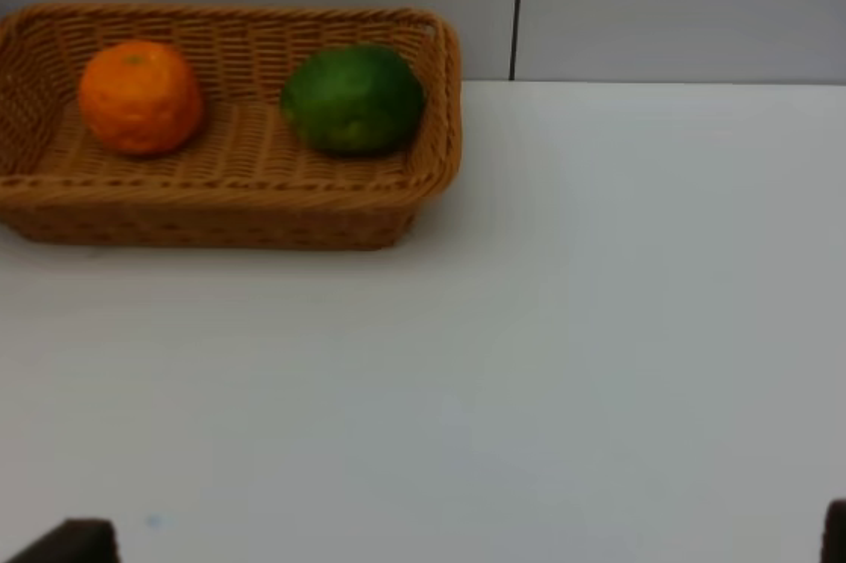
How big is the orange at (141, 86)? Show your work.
True size ≈ 7.1 cm
Edges: (141, 41), (141, 155)
Size in pixels = 155 - 41 = 114 px
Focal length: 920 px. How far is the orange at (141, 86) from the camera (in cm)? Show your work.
Depth = focal length * true size / size in pixels = 920 * 7.1 / 114 = 57.3 cm
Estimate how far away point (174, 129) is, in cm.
57.5
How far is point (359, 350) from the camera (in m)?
0.493
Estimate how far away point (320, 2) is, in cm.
63.1
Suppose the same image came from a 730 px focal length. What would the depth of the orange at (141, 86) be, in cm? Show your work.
Depth = focal length * true size / size in pixels = 730 * 7.1 / 114 = 45.5 cm
